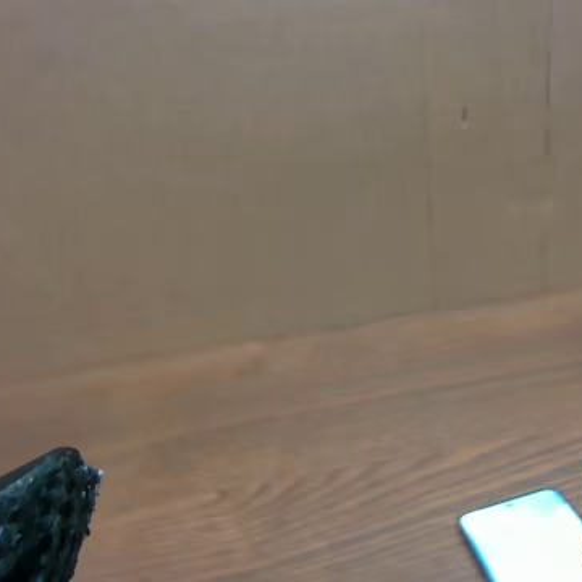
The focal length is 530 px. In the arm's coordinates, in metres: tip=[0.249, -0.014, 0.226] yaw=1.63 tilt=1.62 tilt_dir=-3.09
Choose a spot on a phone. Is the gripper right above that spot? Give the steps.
Phone: at (524, 532)
Spot straight below the gripper: below the image
Gap right in the image ≈ 0.095 m
Gap up in the image ≈ 0.180 m
Image right, in the arm's axes = (cos(yaw), sin(yaw)) = (cos(1.63), sin(1.63)) = (-0.059, 0.998)
Image up, in the arm's axes = (-sin(yaw), cos(yaw)) = (-0.998, -0.059)
Move = gap right × image right + gap up × image up = 0.095 × (-0.059, 0.998) + 0.180 × (-0.998, -0.059) = (-0.185, 0.084) m
Target = tip + move = (0.249, -0.014) + (-0.185, 0.084) = (0.064, 0.070) m
Length of the move = √((-0.185)² + 0.084²) = 0.203 m
Lined up (within 0.02 m)? 0.203 ≥ 0.02, so no
